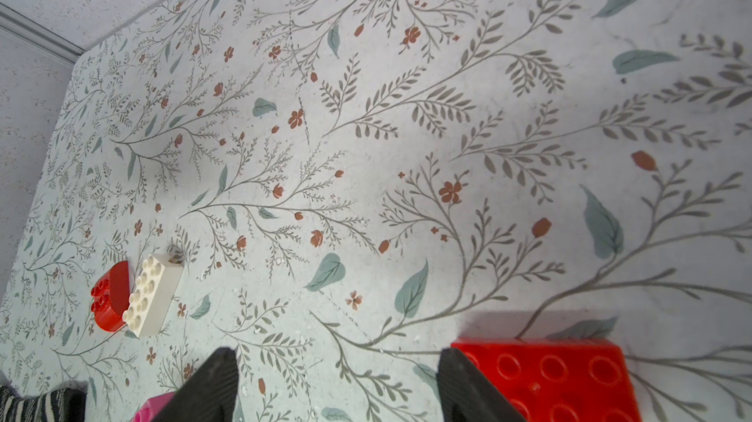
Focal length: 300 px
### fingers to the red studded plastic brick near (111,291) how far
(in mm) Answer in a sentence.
I estimate 329 millimeters.

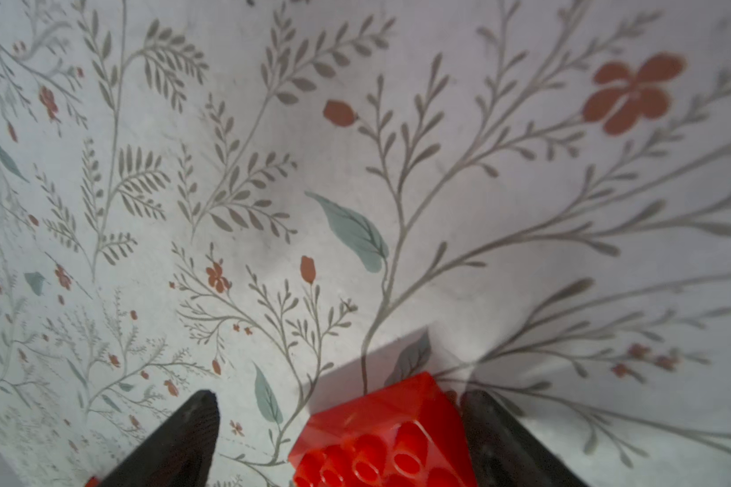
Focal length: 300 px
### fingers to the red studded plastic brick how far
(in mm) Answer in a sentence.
I estimate 17 millimeters.

